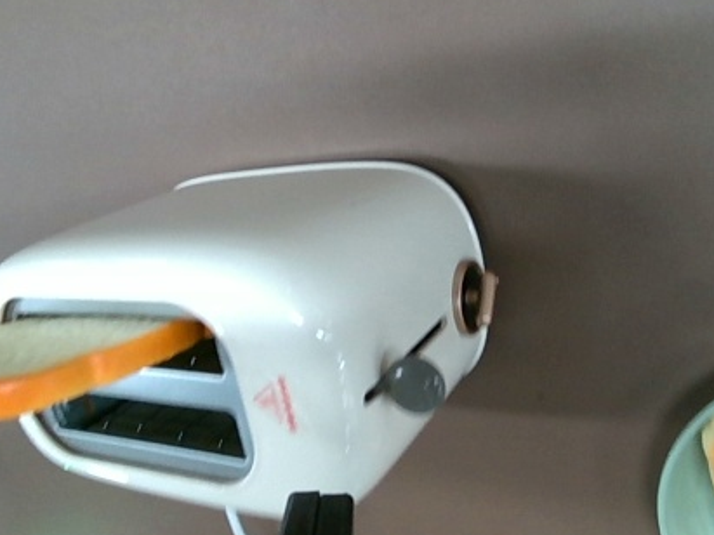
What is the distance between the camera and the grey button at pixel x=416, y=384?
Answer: 25.0 cm
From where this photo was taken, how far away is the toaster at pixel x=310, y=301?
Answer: 24.9 cm
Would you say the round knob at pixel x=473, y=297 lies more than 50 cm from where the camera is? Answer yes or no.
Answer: no
